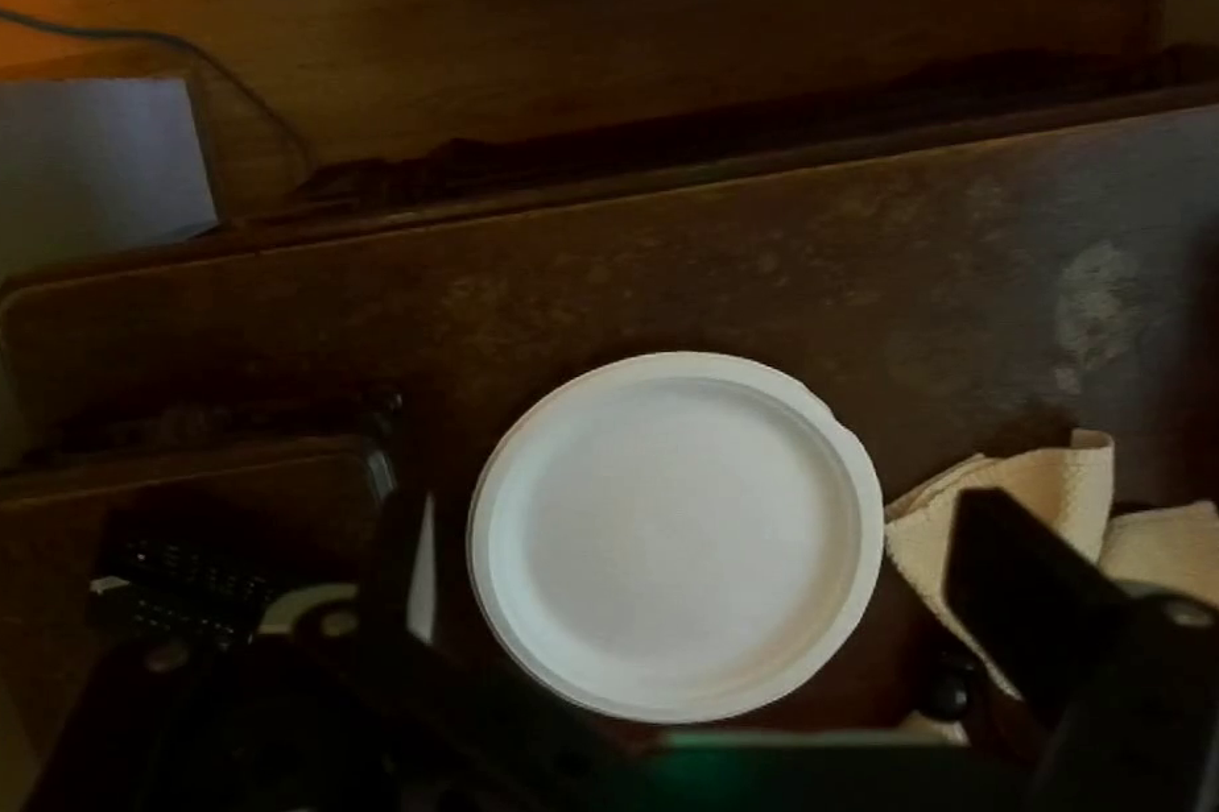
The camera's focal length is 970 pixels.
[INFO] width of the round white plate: 255 millimetres.
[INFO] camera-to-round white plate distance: 619 millimetres.
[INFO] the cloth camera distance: 594 millimetres.
